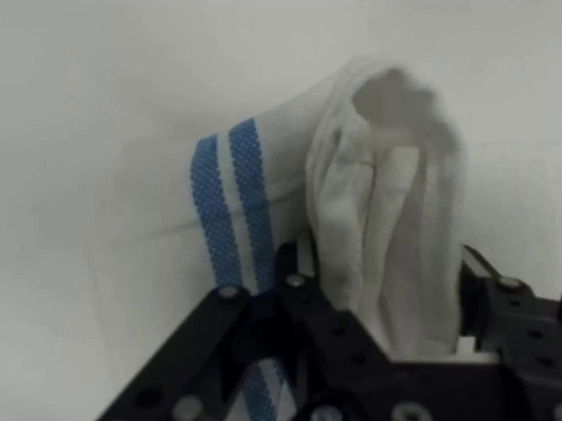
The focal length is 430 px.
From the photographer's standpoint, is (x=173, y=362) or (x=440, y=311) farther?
(x=440, y=311)

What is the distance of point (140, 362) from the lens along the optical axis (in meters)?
0.171

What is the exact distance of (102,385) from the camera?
0.171 meters

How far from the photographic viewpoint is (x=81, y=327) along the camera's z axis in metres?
0.170

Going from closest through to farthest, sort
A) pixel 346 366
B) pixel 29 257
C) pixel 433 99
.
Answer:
pixel 346 366
pixel 433 99
pixel 29 257

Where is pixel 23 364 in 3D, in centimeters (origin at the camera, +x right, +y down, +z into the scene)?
(-9.9, 5.9, 16.8)

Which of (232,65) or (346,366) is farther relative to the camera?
(232,65)

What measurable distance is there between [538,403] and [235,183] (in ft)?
0.382

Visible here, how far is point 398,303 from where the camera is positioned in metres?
0.157

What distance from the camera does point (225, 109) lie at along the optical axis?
0.176 metres

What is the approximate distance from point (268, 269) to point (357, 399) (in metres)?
0.093

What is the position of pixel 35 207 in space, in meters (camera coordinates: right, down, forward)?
(-0.095, -0.001, 0.169)

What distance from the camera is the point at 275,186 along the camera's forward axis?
0.531 feet

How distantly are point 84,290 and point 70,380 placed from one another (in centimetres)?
3.5

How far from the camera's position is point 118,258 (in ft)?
0.553

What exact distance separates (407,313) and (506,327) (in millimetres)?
58

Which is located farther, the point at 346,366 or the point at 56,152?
the point at 56,152

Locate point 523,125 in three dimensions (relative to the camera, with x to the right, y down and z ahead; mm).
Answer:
(108, -38, 188)

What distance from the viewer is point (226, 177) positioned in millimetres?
162

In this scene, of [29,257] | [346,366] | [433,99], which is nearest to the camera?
[346,366]

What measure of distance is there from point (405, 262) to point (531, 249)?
2.60 inches

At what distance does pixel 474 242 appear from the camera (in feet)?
0.572
